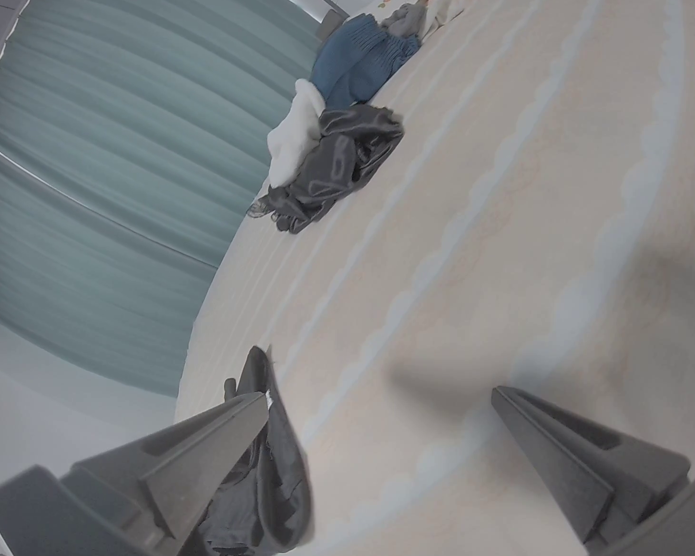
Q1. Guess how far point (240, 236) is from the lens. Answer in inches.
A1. Point (240, 236) is at a depth of 39.0 inches.

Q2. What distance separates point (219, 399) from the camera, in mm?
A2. The range from the camera to point (219, 399) is 392 millimetres.

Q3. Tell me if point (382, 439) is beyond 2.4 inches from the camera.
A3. Yes

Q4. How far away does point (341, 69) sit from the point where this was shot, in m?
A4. Seen from the camera, point (341, 69) lies at a depth of 0.305 metres.

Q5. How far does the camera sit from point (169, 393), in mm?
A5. In this image, the depth of point (169, 393) is roughly 2088 millimetres.

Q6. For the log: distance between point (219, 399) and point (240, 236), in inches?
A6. Between point (219, 399) and point (240, 236), the distance is 29.2 inches.

